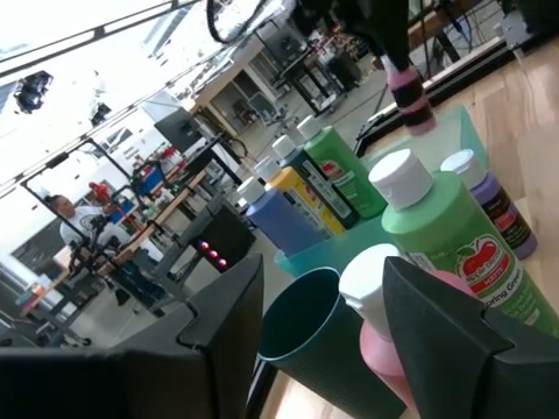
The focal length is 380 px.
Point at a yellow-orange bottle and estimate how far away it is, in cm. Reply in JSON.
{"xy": [282, 179], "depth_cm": 47.8}
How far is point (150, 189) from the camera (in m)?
3.29
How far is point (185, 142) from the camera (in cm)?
348.0
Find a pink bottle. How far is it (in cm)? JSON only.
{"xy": [361, 292], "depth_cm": 12.6}
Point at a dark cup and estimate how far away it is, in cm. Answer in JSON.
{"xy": [328, 318], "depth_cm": 23.4}
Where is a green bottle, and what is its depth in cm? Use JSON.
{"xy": [325, 147], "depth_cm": 49.7}
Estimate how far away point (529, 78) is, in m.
0.53
